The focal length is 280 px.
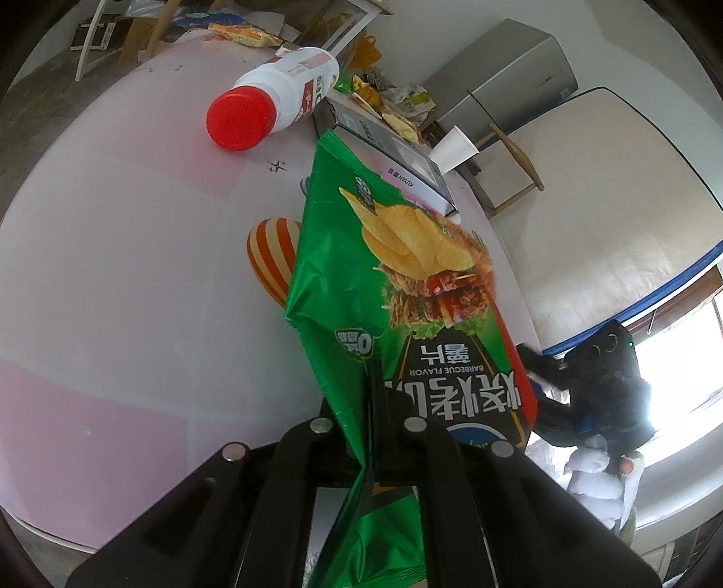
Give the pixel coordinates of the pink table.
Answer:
(113, 253)

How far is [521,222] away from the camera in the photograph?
4.396ft

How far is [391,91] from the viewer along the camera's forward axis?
50.51 inches

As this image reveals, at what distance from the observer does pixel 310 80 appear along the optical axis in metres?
0.147

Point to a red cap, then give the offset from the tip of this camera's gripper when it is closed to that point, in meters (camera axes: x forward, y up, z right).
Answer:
[271,104], offset (-0.011, 0.147, -0.050)

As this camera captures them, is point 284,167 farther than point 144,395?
Yes

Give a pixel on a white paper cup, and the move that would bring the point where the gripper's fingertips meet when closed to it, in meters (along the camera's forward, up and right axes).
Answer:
(454,147), offset (0.297, 0.321, 0.169)

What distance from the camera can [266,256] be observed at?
0.403ft

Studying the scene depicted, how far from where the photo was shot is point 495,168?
1.522 meters

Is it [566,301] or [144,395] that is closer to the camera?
[144,395]

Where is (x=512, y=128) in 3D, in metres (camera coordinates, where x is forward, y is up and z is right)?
(1.466, 1.252, 1.077)

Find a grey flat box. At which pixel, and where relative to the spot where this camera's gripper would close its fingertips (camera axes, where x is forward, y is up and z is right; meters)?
[383, 144], offset (0.106, 0.189, 0.022)

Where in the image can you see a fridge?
(501, 90)

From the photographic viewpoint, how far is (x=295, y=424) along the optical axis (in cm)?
9.6

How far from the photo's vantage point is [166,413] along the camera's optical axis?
2.63 inches

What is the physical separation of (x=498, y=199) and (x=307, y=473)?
1782mm

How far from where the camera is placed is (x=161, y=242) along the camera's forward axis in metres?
0.089

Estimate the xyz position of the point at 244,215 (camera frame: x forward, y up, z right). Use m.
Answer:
(0.123, 0.044, -0.058)

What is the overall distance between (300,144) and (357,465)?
0.703 ft

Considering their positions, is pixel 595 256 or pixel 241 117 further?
pixel 595 256

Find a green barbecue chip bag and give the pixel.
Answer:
(397,280)

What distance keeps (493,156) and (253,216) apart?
1966 millimetres

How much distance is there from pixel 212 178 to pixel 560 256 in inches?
60.09
